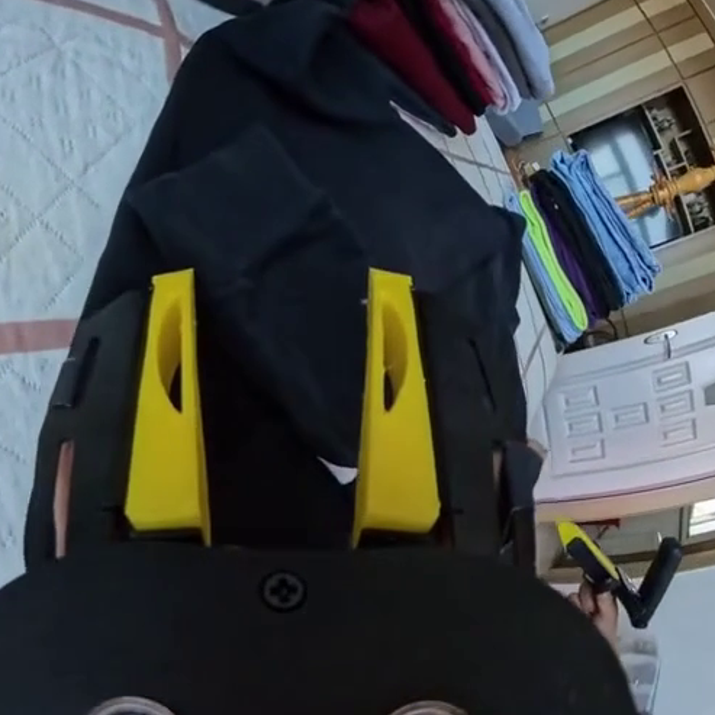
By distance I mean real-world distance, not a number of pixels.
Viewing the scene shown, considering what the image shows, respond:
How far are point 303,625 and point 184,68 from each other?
33.9cm

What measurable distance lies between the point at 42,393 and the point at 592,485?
369.6 cm

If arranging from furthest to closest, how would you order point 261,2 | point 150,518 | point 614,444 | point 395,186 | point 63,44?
point 614,444 > point 395,186 > point 261,2 > point 63,44 > point 150,518

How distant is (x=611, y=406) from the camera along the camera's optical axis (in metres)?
2.85

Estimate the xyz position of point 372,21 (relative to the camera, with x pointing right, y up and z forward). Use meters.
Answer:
(0.042, 0.431, 0.418)

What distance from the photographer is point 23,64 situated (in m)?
0.14

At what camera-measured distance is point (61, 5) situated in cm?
16.0

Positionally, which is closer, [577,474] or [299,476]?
[299,476]

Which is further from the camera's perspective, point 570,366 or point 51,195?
point 570,366

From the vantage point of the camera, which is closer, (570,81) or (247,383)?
(247,383)

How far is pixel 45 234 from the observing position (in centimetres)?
16.3

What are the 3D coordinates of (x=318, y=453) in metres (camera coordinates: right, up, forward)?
(-0.024, -0.064, 0.271)

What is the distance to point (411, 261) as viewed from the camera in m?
0.45

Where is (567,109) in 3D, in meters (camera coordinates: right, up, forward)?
(2.482, 2.542, 3.717)

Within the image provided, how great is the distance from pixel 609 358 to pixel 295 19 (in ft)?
10.47

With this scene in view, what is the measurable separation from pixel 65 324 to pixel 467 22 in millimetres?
603

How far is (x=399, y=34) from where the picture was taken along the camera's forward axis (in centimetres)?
44.1

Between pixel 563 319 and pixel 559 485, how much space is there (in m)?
2.58

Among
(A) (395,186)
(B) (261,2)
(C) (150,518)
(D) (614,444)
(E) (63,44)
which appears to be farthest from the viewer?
(D) (614,444)

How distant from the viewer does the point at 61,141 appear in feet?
0.56

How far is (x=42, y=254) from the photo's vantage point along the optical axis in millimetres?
161

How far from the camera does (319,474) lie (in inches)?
10.83

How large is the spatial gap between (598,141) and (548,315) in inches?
155.50
